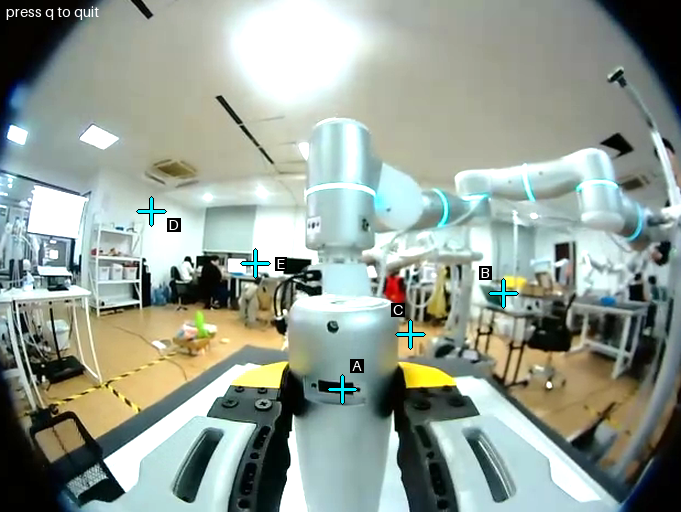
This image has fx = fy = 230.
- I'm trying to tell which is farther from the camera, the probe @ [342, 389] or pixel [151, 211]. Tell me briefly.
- That would be pixel [151, 211].
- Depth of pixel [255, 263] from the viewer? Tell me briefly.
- 4.90m or so.
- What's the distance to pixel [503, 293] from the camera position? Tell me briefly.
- I'd say 3.70m.
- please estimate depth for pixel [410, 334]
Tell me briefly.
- Looks like 3.48m.
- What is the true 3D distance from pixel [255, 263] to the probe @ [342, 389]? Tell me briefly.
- Somewhere around 5.18m.
